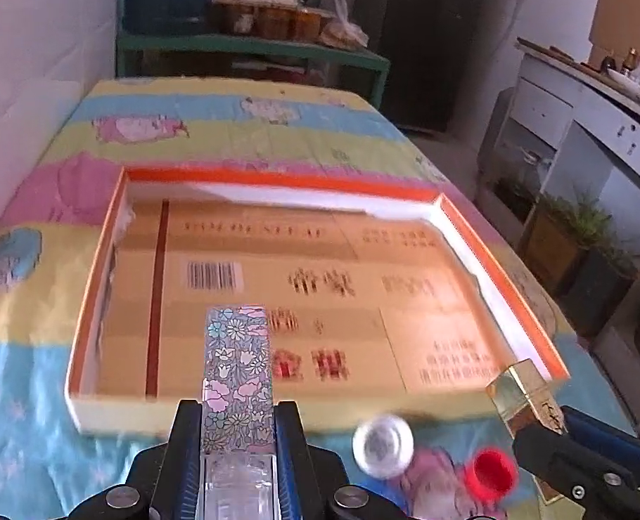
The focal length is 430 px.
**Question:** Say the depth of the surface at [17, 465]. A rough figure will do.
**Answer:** About 15 cm.

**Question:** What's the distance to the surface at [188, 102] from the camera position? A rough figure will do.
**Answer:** About 60 cm.

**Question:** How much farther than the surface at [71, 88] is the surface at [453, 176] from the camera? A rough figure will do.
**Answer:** About 153 cm.

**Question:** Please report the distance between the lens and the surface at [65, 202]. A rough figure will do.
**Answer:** About 33 cm.

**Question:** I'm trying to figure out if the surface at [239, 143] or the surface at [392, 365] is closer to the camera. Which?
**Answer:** The surface at [392, 365].

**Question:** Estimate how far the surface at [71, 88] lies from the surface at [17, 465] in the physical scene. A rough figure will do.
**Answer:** About 59 cm.

